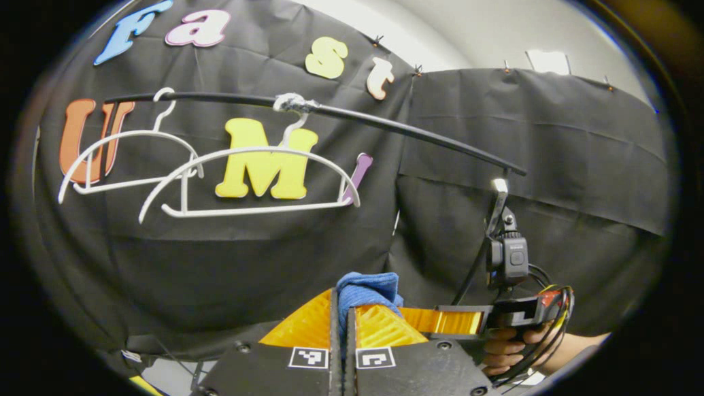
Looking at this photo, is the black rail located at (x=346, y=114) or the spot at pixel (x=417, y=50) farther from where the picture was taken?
The spot at pixel (x=417, y=50) is deeper.
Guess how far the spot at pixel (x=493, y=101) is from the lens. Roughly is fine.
It's 71 cm away.
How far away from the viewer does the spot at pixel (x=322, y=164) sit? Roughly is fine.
Somewhere near 80 cm.
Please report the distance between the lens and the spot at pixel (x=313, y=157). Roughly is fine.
Close to 32 cm.
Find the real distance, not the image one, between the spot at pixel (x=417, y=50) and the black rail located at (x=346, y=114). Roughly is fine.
I'd say 95 cm.
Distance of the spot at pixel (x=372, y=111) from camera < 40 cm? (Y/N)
N
